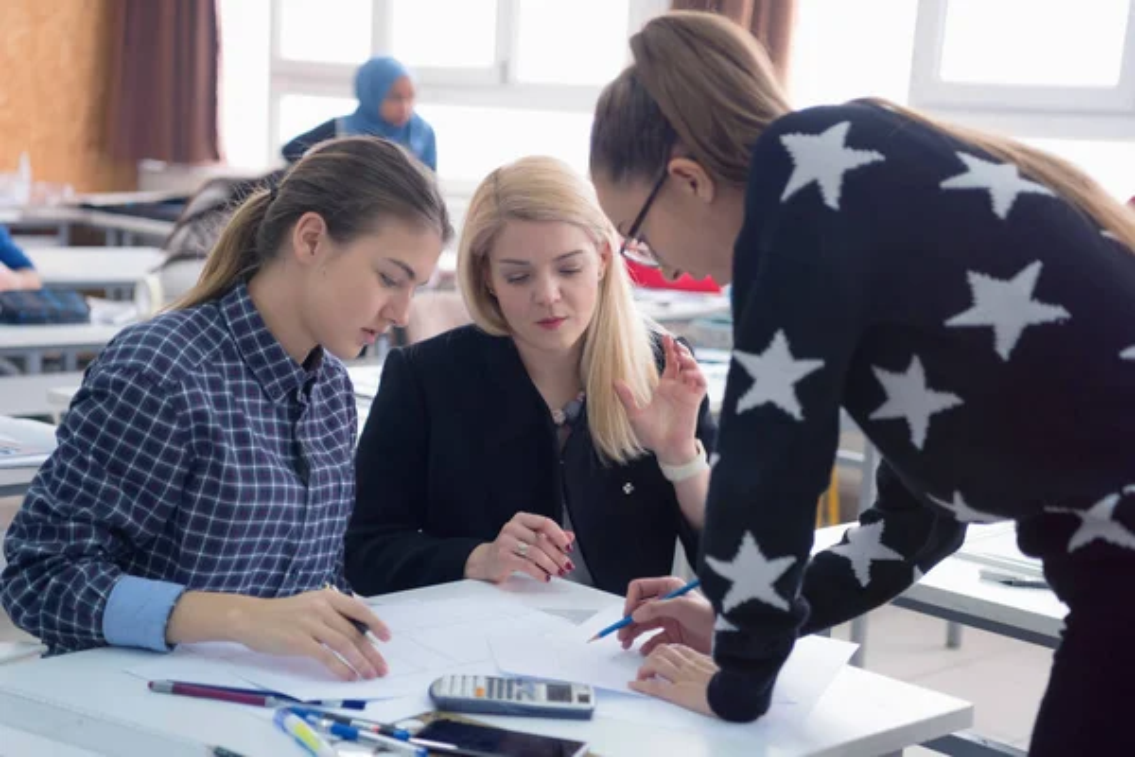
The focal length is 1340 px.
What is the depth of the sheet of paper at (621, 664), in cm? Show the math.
Opposite edges: (498, 633), (831, 682)
Physical span parallel to the image plane ≈ 32.4 cm
Span in the image = √((831 − 498)² + (682 − 633)²) = 337 px
Depth = focal length × physical span ÷ span in the image = 1340 × 32.4 ÷ 337 = 128.8 cm
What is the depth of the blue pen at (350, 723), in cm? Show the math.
Opposite edges: (289, 709), (412, 734)
Physical span parallel to the image plane ≈ 10.2 cm
Span in the image = √((412 − 289)² + (734 − 709)²) = 126 px
Depth = focal length × physical span ÷ span in the image = 1340 × 10.2 ÷ 126 = 108.5 cm
